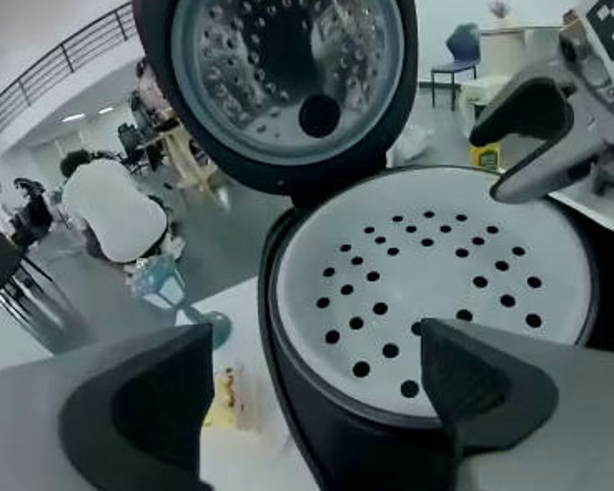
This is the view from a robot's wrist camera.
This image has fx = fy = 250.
Prompt: In terms of distance from the camera, by what margin does pixel (232, 368) exceed pixel (223, 12)? (Unit: millimetres) Format: JSON
Response: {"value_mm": 219}

Prompt: depth of pixel (318, 112)
(Unit: millimetres) Format: JSON
Response: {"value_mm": 240}

Prompt: Tell me by how much pixel (128, 213) is farther from the camera than pixel (485, 202). (Unit: millimetres) Format: JSON
Response: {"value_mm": 1080}

